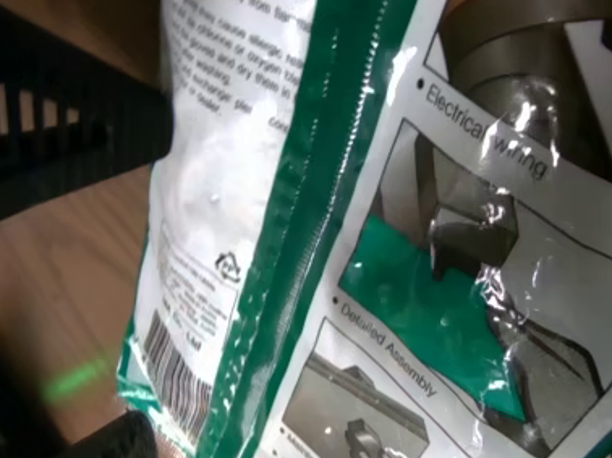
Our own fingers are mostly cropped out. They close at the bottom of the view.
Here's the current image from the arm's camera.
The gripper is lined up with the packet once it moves one inch to the right and two inches up.
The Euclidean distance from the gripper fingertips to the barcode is three inches.
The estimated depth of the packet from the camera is three inches.
